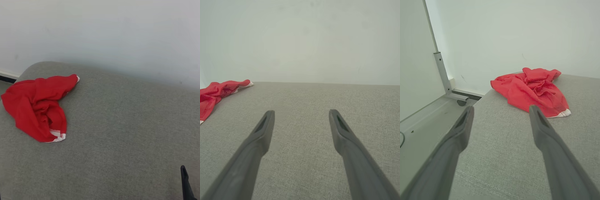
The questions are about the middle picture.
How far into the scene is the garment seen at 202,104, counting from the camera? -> 39.1 centimeters
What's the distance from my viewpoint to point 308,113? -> 28.8 centimeters
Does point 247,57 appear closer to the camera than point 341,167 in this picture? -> no
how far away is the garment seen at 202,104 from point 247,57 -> 46.1 centimeters
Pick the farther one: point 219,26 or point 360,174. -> point 219,26
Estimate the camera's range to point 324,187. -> 15.6 centimeters
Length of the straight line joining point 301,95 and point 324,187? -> 24.6 centimeters
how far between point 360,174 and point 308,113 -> 23.0 centimeters
